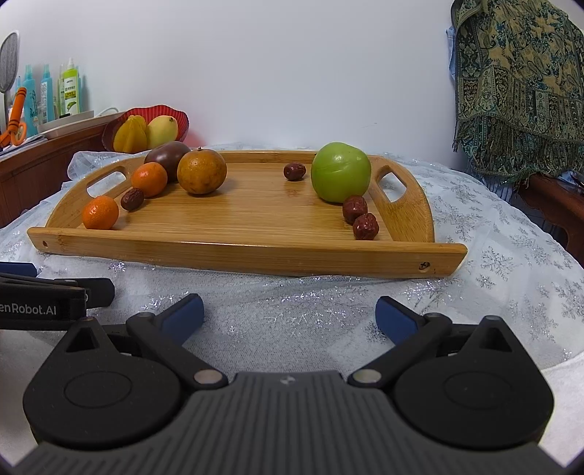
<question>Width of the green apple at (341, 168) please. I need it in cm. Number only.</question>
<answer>5.6</answer>
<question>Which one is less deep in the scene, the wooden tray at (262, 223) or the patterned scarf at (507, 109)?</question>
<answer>wooden tray</answer>
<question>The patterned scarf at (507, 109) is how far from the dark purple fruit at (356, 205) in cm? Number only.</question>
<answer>60.3</answer>
